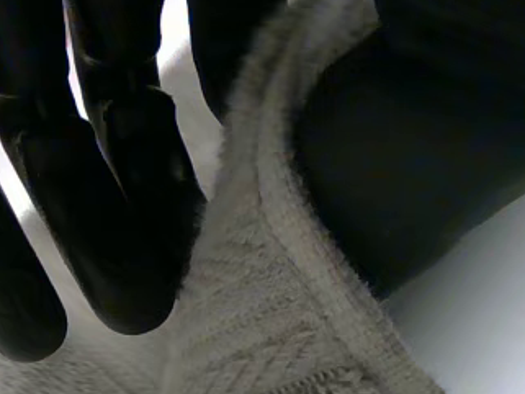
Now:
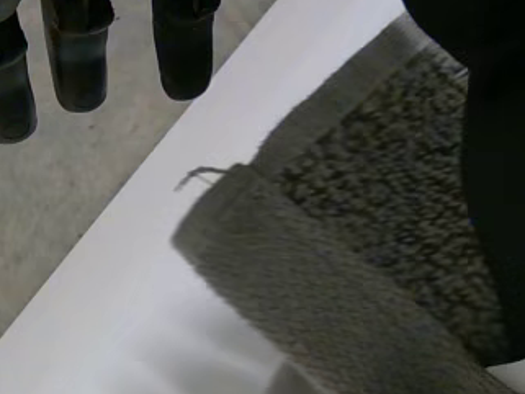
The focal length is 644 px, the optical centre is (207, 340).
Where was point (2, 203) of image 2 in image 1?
out of view
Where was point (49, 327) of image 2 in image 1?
out of view
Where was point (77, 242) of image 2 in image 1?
out of view
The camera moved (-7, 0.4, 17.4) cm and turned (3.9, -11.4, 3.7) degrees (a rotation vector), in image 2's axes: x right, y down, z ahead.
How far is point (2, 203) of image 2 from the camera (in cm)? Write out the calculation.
In image 1: out of view, so can't triangulate
Estimated depth ≈ 50.2 cm
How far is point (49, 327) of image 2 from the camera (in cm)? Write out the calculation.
In image 1: out of view, so can't triangulate
Estimated depth ≈ 45.5 cm
